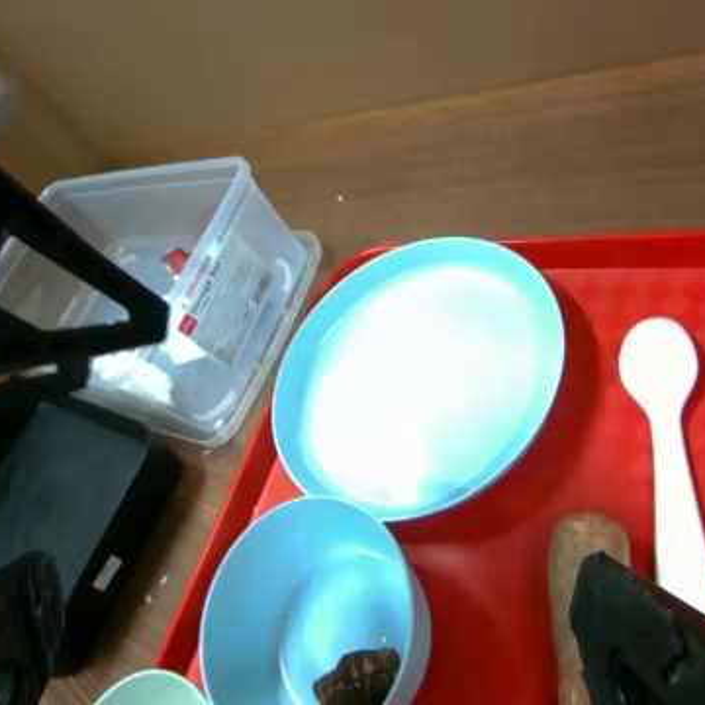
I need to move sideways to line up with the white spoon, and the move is 16 cm right.
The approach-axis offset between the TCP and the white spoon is 21 cm.
